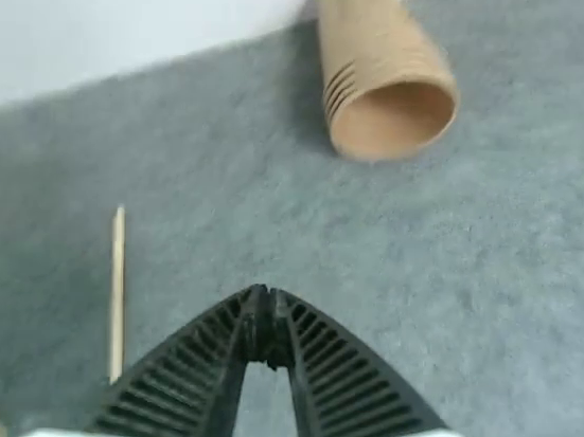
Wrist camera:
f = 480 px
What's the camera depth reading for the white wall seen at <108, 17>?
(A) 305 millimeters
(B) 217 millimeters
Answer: A
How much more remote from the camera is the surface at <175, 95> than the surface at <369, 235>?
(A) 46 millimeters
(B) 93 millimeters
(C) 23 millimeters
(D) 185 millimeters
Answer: A
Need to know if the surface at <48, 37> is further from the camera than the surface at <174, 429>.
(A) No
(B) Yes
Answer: B
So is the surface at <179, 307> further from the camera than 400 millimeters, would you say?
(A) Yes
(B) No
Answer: B
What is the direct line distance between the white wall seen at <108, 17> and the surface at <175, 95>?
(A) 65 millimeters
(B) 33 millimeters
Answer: A
